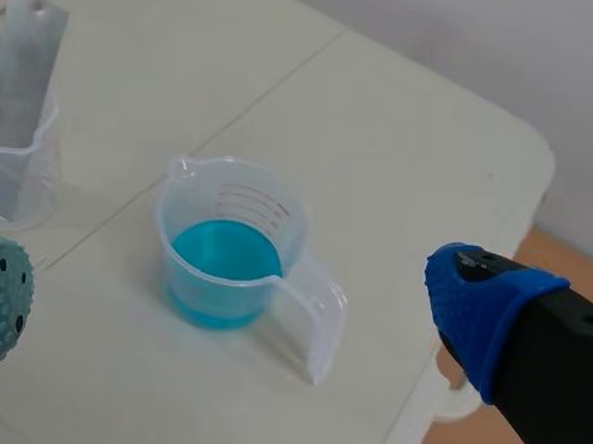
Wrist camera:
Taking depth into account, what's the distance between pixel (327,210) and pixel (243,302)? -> It comes to 151 mm.
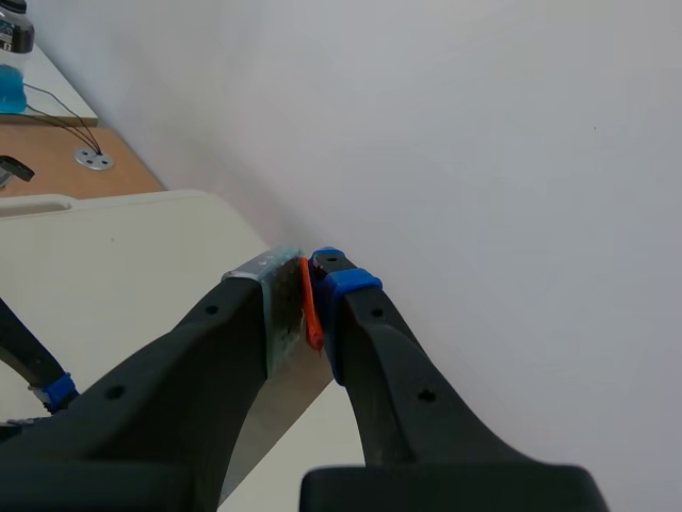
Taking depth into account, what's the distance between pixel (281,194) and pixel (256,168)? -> It comes to 76 mm.
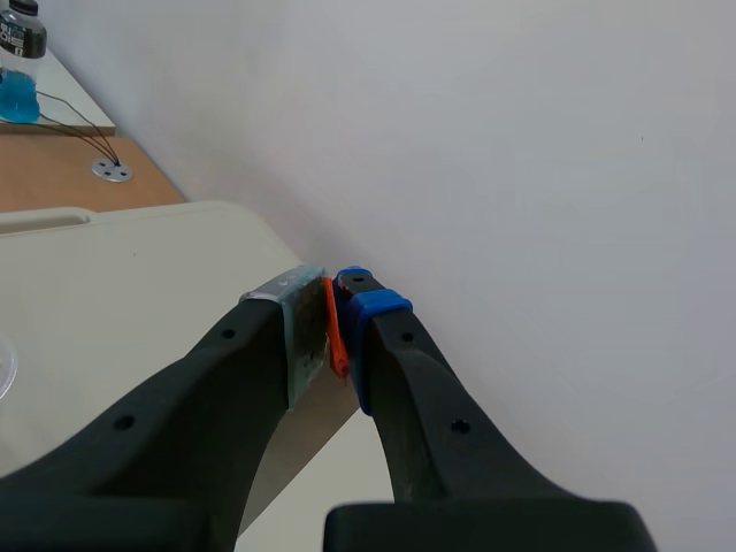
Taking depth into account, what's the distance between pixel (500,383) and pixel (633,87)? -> It comes to 427 mm.
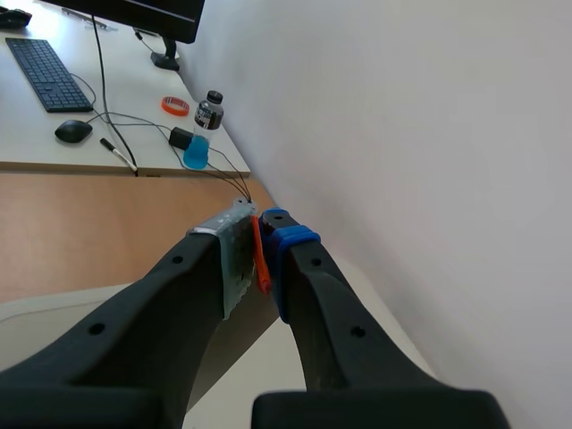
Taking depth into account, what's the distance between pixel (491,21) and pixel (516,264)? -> It comes to 394 mm.
